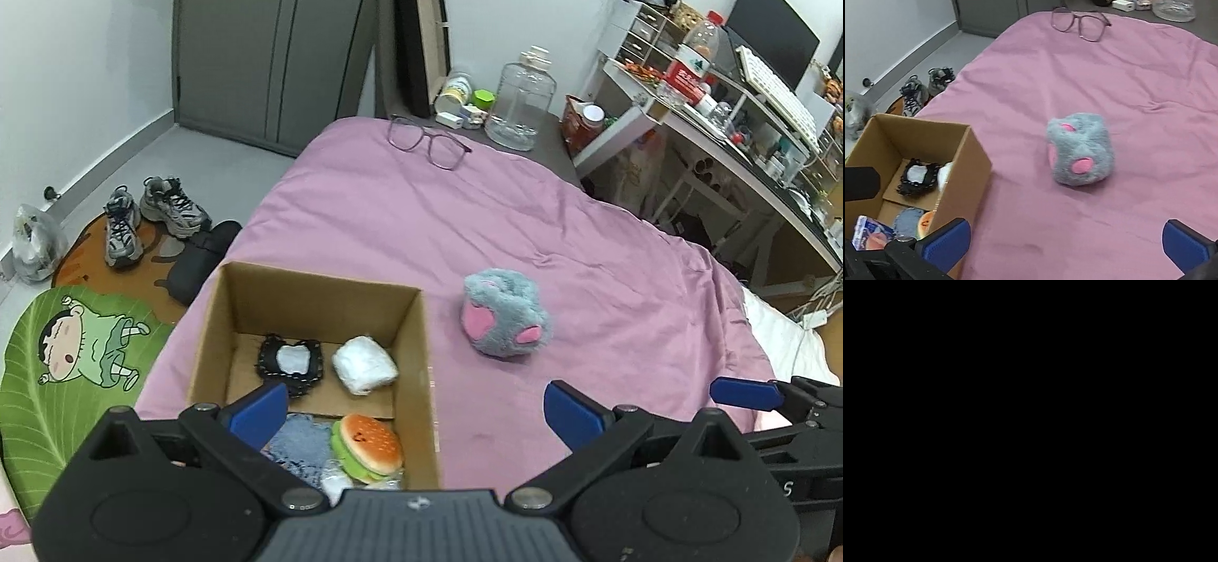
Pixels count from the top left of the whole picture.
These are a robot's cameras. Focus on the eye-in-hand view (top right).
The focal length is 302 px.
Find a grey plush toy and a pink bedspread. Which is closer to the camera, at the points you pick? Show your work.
Grey plush toy: pixel (1080, 155), depth ≈ 32.0 cm
Pink bedspread: pixel (1198, 124), depth ≈ 40.7 cm
Compare the depths: 32.0 < 40.7
Closer: grey plush toy
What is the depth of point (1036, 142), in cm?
41.0
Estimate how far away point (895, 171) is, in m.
0.383
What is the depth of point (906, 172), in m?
0.362
